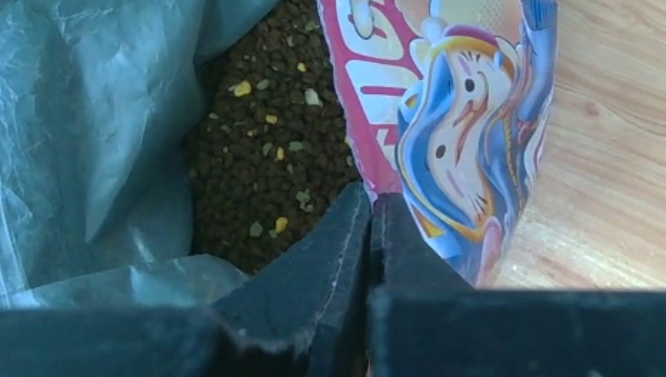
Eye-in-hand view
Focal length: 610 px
The direct distance between the spot at <463, 14> and the kibble near <270, 142> works out to 21.6 cm.
The direct distance between the spot at <372, 7> and the spot at <586, 139> works out to 31.5 cm.
The direct distance between the spot at <548, 237> and the spot at <403, 219> works out to 33.9 cm.
The direct distance between the spot at <482, 79> and the spot at <408, 232> works out to 7.7 cm.
